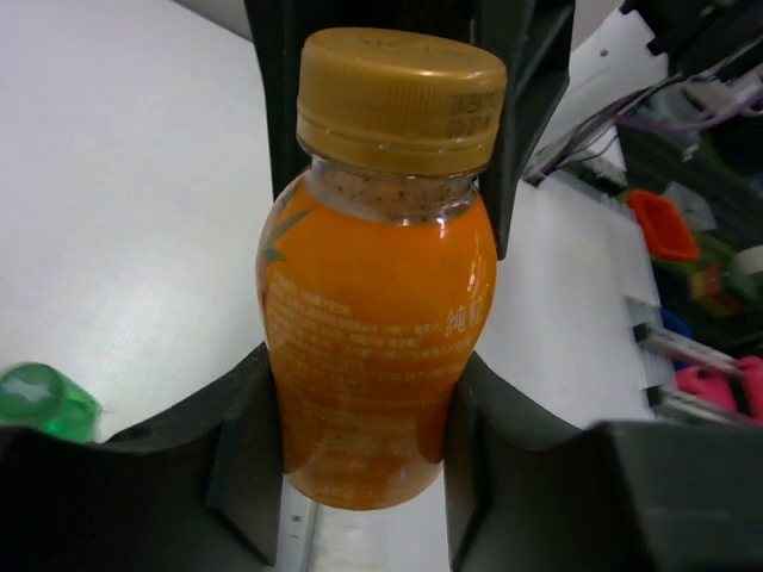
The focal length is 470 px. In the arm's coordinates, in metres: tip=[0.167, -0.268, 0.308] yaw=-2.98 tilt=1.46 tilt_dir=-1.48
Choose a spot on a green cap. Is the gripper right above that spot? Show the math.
Green cap: pixel (42, 402)
Spot straight below the gripper: (201, 486)
Gap right in the picture ≈ -0.104 m
Gap up in the picture ≈ 0.009 m
Picture right, in the arm's axes = (cos(yaw), sin(yaw)) = (cos(-2.98), sin(-2.98)) = (-0.987, -0.161)
Picture up, in the arm's axes = (-sin(yaw), cos(yaw)) = (0.161, -0.987)
Move = gap right * picture right + gap up * picture up = -0.104 * (-0.987, -0.161) + 0.009 * (0.161, -0.987) = (0.104, 0.008) m
New position = tip + move = (0.167, -0.268) + (0.104, 0.008) = (0.271, -0.260) m
Length of the move = sqrt(0.104^2 + 0.008^2) = 0.104 m
Lined up (within 0.02 m)? 0.104 >= 0.02, so no
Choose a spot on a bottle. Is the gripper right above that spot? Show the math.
Bottle: pixel (376, 323)
Spot straight below the gripper: (201, 486)
Gap right in the picture ≈ -0.024 m (as if seen from straight overhead; perspective puts the point's pixel right of the landing spot)
Gap up in the picture ≈ -0.024 m (as if seen from straight overhead; perspective puts the point's pixel above the landing spot)
Picture right, in the arm's axes = (cos(yaw), sin(yaw)) = (cos(-2.98), sin(-2.98)) = (-0.987, -0.161)
Picture up, in the arm's axes = (-sin(yaw), cos(yaw)) = (0.161, -0.987)
Move = gap right * picture right + gap up * picture up = -0.024 * (-0.987, -0.161) + (-0.024) * (0.161, -0.987) = (0.020, 0.028) m
New position = tip + move = (0.167, -0.268) + (0.020, 0.028) = (0.187, -0.240) m
Length of the move = sqrt(0.020^2 + 0.028^2) = 0.034 m
Lined up (within 0.02 m)? 0.034 >= 0.02, so no
